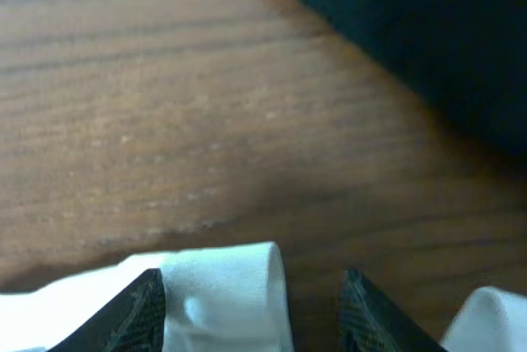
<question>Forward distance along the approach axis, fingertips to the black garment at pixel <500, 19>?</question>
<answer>35 millimeters</answer>
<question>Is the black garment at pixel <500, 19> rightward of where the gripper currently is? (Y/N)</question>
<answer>Y</answer>
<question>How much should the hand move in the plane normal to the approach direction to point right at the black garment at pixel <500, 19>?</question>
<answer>right: 63 millimeters and up: 61 millimeters</answer>
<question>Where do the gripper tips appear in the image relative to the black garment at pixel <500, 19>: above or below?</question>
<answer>below</answer>
